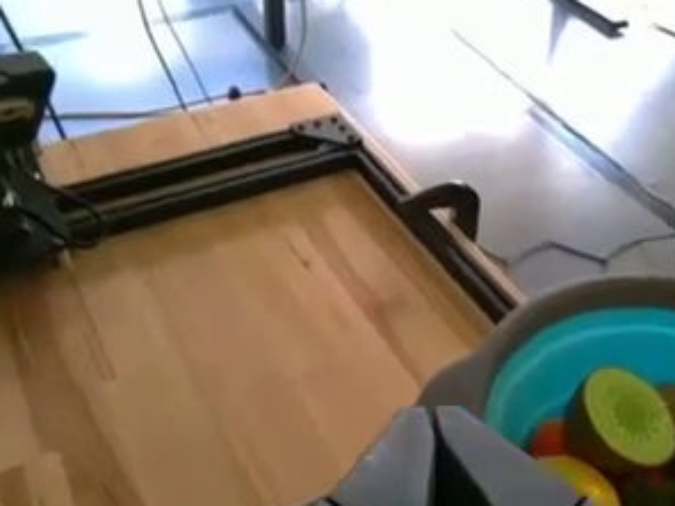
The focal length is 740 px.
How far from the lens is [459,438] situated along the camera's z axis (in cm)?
8.9

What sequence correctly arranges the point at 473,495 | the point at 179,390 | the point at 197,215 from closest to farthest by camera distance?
the point at 473,495 → the point at 179,390 → the point at 197,215

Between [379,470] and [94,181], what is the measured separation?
28.72 inches

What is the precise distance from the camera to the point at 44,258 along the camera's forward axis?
0.681 metres

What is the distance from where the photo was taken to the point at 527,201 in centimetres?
222.2

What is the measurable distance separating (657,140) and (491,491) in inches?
105.98

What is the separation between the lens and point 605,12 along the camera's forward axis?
3236mm

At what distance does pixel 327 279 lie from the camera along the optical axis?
67.7 cm

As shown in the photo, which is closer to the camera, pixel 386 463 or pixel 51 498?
pixel 386 463

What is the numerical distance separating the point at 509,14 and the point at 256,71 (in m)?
1.211

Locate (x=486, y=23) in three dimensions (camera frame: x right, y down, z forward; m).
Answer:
(0.633, -0.961, 3.146)

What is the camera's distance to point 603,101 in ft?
8.858

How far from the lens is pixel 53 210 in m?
0.699

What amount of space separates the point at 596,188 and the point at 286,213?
1.772 meters

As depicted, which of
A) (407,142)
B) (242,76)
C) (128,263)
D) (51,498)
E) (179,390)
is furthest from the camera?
(242,76)

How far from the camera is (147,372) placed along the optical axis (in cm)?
59.0

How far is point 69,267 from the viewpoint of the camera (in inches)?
26.82

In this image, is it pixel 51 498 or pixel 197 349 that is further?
pixel 197 349

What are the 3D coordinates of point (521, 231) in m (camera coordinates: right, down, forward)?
(0.531, -0.061, 2.115)

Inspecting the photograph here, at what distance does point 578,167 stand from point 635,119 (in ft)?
1.383

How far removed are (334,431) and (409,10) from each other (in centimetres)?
294.4

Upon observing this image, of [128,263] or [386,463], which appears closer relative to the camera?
[386,463]

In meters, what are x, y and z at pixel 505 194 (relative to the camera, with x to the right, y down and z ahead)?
(0.514, -0.176, 2.251)
